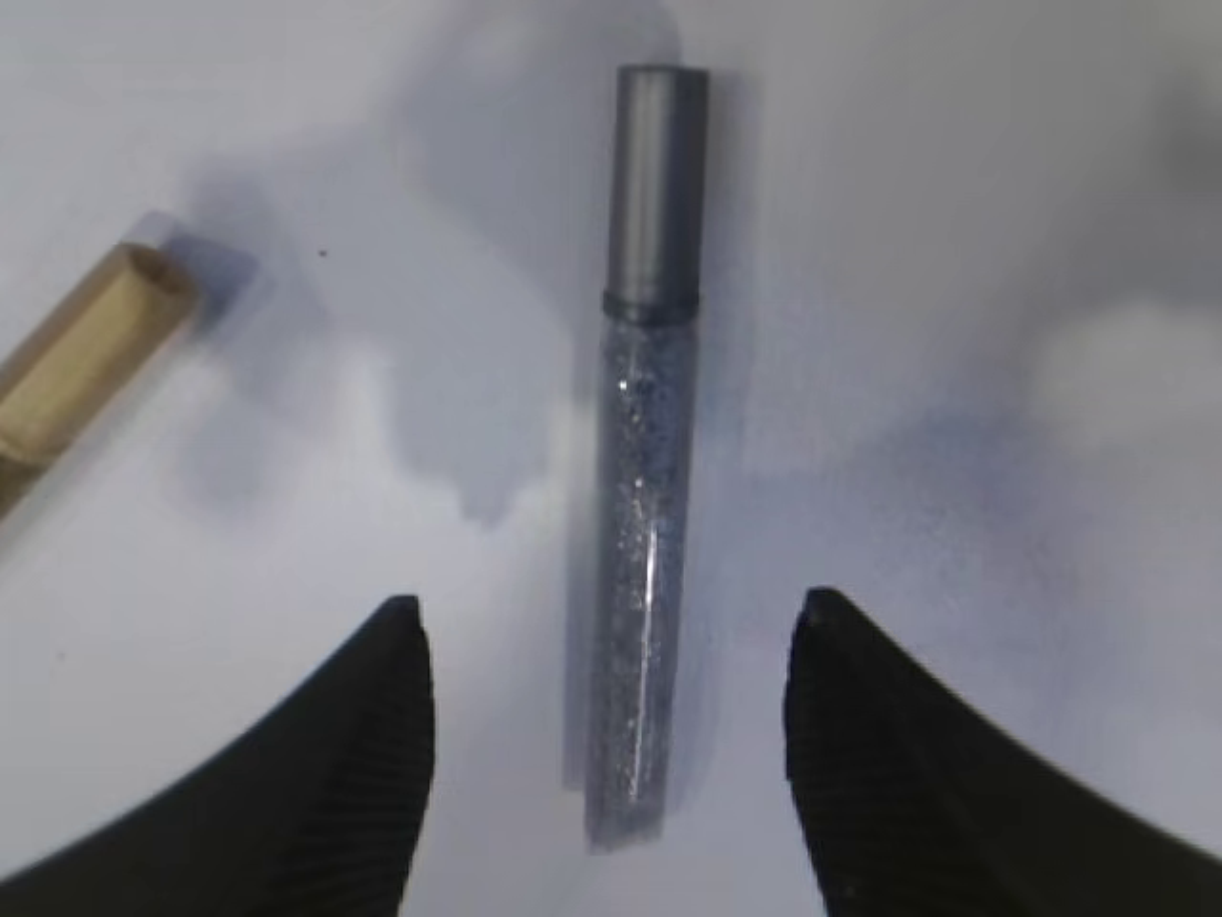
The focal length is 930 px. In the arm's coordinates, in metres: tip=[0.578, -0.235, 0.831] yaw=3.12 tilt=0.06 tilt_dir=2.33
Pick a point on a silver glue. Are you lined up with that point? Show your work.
Silver glue: pixel (640, 556)
Where the gripper would land: (597, 529)
Offset right in the image ≈ 0.006 m
Offset up in the image ≈ -0.004 m
Image right, in the arm's axes = (cos(yaw), sin(yaw)) = (cos(3.12), sin(3.12)) = (-1.000, 0.022)
Image up, in the arm's axes = (-sin(yaw), cos(yaw)) = (-0.022, -1.000)
Move = offset right × image right + offset up × image up = 0.006 × (-1.000, 0.022) + (-0.004) × (-0.022, -1.000) = (-0.006, 0.004) m
Target = tip + move = (0.578, -0.235) + (-0.006, 0.004) = (0.572, -0.231) m
Length of the move = √((-0.006)² + 0.004²) = 0.007 m
Lined up (within 0.02 m)? 0.007 < 0.02, so yes
